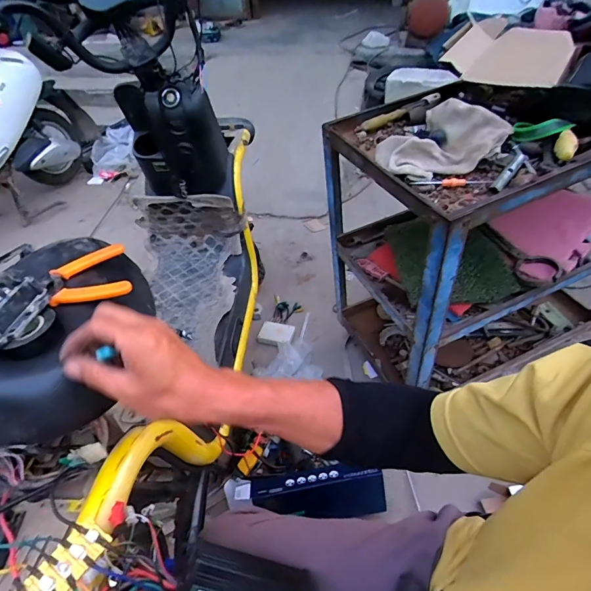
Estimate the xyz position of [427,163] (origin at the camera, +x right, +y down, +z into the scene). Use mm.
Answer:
(226, -226, 645)

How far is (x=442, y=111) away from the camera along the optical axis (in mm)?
671

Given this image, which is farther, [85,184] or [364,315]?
[85,184]

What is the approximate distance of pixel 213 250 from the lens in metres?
1.032

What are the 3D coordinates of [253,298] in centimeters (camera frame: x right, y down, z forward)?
(-11.8, 0.8, 107.3)

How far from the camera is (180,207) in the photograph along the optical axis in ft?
3.133

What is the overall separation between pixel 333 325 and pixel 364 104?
131.5 cm

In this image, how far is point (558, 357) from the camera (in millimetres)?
296

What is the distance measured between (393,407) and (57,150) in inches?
80.75

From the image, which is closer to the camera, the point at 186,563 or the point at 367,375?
the point at 186,563

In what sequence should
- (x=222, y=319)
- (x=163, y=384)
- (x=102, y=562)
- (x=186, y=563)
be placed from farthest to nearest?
(x=222, y=319) → (x=186, y=563) → (x=102, y=562) → (x=163, y=384)

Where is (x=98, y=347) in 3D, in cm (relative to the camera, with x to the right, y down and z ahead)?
(-17.9, 4.7, 34.4)

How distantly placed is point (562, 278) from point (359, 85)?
1.694 m

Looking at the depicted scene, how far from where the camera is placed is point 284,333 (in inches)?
49.30

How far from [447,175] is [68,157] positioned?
75.51 inches

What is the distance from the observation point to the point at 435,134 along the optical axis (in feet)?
2.130

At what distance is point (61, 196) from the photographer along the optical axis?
189.7 cm

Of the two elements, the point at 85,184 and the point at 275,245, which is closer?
the point at 275,245

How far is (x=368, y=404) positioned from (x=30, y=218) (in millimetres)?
1976

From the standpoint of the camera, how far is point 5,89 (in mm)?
1533

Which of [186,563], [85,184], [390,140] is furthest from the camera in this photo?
[85,184]

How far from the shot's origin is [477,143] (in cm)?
65.2

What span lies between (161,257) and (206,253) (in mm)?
122
